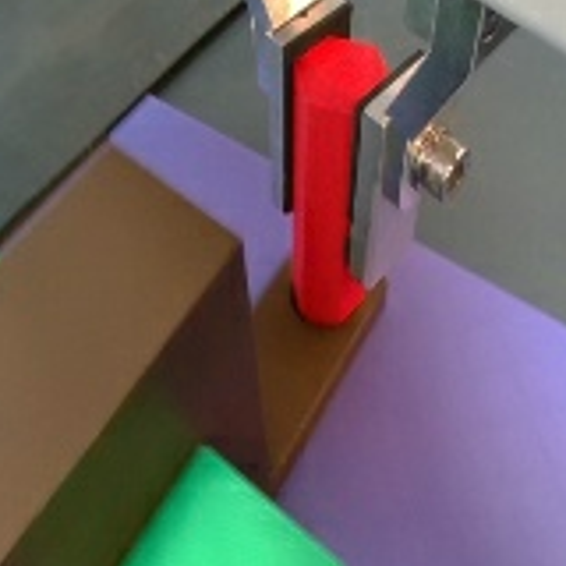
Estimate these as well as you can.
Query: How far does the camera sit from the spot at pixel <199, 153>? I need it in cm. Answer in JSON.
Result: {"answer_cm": 22.4}
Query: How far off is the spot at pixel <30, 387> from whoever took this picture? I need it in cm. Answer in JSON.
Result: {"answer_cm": 7.6}
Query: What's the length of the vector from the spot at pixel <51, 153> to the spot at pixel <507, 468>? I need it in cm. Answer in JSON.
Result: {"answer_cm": 25.9}
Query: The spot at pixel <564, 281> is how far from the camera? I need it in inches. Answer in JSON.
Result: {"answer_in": 9.4}
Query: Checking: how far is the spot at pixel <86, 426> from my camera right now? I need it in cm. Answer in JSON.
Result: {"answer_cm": 7.2}
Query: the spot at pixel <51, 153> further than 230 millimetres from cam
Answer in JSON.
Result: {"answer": true}
